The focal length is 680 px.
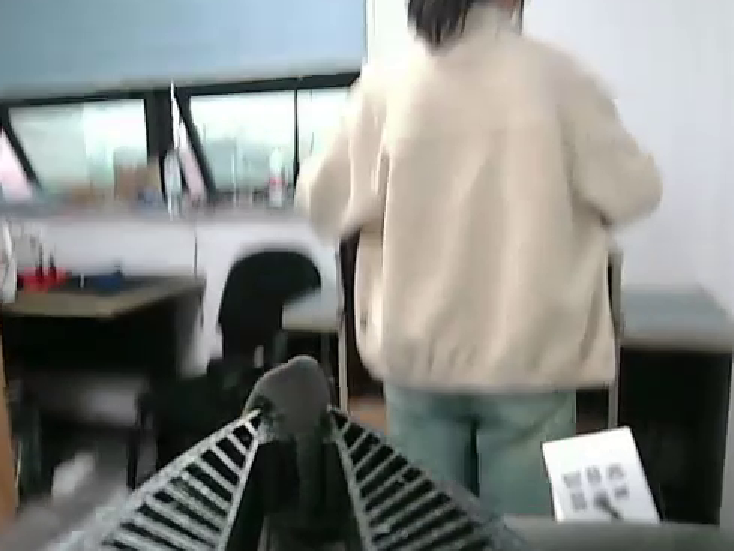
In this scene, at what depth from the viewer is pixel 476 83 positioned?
84.3cm

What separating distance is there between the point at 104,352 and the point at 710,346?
1.759m

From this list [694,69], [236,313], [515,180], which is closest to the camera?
[515,180]

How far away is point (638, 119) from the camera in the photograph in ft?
5.567

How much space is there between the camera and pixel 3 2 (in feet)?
7.192

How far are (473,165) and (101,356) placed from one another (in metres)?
1.760

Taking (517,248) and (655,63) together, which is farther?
(655,63)

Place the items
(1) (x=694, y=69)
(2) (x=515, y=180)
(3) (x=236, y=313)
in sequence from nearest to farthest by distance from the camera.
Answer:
(2) (x=515, y=180) < (1) (x=694, y=69) < (3) (x=236, y=313)

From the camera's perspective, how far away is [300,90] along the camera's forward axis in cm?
201.1

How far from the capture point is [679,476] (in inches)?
61.06

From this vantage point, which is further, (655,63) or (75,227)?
(75,227)

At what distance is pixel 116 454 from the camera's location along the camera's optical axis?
2.070 meters

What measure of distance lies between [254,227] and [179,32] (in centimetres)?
62.9

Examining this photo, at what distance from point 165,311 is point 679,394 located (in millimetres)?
1495

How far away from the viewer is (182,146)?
2.150 metres

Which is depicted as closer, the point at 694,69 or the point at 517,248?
the point at 517,248

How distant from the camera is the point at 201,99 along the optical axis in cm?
211.2

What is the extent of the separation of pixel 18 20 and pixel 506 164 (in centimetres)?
200.9

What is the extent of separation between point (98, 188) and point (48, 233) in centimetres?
26.1

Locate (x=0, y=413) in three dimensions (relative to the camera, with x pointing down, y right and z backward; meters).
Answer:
(0.345, -0.916, -1.694)

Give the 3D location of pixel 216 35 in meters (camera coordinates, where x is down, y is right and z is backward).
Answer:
(-0.715, -0.447, -2.012)

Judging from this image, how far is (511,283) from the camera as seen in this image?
2.789 ft

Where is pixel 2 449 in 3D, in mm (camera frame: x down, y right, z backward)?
(442, -926, -1722)
